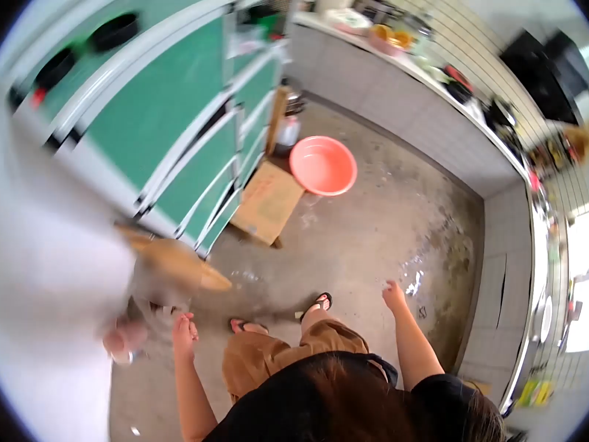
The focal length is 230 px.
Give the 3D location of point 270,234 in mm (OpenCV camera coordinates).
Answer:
(-134, 74, 1260)

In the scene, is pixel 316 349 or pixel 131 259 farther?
pixel 131 259

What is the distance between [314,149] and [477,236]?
1.670m

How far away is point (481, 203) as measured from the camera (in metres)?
1.632

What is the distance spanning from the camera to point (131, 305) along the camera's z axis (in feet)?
2.976

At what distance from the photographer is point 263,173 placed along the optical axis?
129.1 cm

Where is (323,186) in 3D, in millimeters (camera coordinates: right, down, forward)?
(177, -209, 1369)

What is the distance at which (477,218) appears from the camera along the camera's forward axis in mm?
1615

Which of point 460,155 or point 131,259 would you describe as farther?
point 460,155

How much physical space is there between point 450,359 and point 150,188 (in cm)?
217.5

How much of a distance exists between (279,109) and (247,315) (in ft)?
3.712

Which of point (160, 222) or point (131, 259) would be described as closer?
point (160, 222)

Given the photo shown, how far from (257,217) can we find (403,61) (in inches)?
51.88

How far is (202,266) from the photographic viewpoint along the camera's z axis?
1.090 m

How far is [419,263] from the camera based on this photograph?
4.918 ft

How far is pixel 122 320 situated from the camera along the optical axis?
0.795m

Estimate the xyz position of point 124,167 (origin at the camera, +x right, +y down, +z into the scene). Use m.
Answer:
(-0.319, -0.099, 0.329)

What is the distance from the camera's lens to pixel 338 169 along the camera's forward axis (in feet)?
4.473

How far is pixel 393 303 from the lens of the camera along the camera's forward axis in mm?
535

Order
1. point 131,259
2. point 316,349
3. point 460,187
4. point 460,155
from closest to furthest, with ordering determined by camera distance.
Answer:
point 316,349
point 131,259
point 460,155
point 460,187

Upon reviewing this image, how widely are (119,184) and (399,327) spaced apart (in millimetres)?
682

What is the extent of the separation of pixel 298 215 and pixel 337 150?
1.566 feet

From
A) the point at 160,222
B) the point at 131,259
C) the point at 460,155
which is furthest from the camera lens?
the point at 460,155
